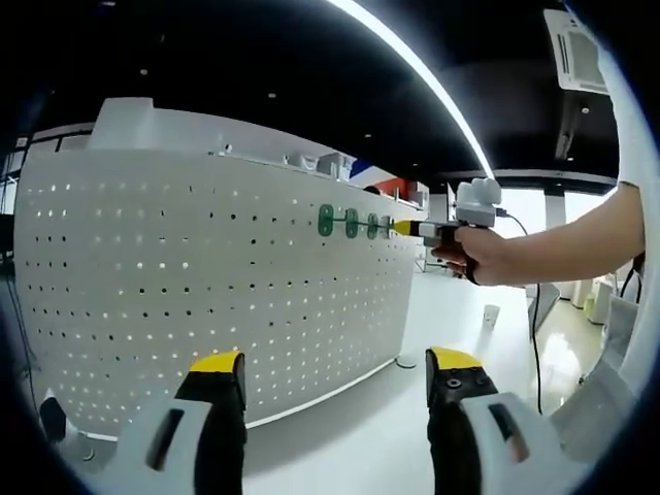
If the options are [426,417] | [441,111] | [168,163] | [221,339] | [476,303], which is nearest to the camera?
[168,163]

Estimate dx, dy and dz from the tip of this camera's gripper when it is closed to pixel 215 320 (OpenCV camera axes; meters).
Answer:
(-0.130, 0.026, 0.086)

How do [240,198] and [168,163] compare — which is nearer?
[168,163]

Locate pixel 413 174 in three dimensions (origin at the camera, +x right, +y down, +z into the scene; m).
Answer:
(1.822, -1.769, 4.565)

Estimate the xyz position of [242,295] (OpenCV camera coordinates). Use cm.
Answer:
(-10.4, 5.0, 23.1)

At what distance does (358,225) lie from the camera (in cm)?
34.4

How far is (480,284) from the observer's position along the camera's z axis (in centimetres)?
28.1

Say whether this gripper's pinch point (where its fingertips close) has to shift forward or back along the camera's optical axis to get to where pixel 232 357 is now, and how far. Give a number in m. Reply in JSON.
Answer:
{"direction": "back", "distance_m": 0.030}

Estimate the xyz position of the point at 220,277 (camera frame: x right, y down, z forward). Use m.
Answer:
(-0.122, 0.028, 0.212)

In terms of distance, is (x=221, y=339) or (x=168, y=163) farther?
(x=221, y=339)

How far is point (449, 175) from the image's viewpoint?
4.40m

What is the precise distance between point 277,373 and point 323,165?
2.98 meters

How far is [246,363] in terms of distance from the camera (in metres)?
0.24

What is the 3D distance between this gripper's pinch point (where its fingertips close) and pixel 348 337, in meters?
0.26

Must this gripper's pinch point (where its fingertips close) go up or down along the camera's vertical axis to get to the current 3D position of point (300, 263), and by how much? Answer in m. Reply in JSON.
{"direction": "up", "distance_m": 0.035}

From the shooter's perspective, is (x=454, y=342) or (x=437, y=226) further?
(x=454, y=342)

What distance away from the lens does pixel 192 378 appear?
69 millimetres

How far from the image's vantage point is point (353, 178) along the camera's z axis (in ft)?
13.18

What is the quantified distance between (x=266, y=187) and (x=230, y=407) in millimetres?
226

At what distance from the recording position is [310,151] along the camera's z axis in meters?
3.10

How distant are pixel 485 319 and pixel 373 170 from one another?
165.76 inches

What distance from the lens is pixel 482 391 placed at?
0.06 meters

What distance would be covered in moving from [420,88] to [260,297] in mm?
2870

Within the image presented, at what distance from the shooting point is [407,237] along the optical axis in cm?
45.6

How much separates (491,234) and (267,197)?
304 millimetres

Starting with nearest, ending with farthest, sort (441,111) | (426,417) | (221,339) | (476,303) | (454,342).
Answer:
(221,339), (426,417), (454,342), (476,303), (441,111)

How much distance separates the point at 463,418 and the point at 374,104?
3.10m
